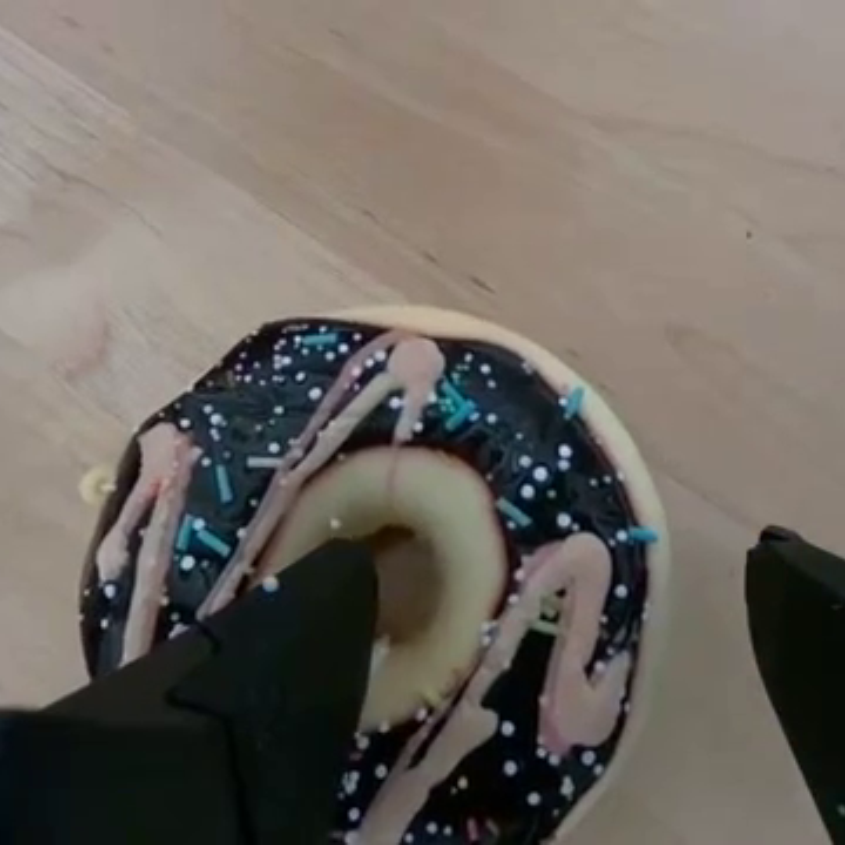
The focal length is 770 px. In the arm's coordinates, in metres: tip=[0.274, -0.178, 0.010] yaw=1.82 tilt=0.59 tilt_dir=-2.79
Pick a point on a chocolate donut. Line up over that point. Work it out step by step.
Chocolate donut: pixel (508, 590)
Going straight down, the gripper lands at: (564, 560)
Gap right in the image: about -0.008 m
Gap up in the image: about -0.005 m
Image right, in the arm's axes = (cos(yaw), sin(yaw)) = (cos(1.82), sin(1.82)) = (-0.247, 0.969)
Image up, in the arm's axes = (-sin(yaw), cos(yaw)) = (-0.969, -0.247)
Move = gap right * image right + gap up * image up = -0.008 * (-0.247, 0.969) + (-0.005) * (-0.969, -0.247) = (0.007, -0.007) m
Goal = tip + move = (0.274, -0.178) + (0.007, -0.007) = (0.281, -0.185) m
Length of the move = sqrt(0.007^2 + (-0.007)^2) = 0.010 m
Lined up to begin with (within 0.02 m)? 0.010 < 0.02, so yes
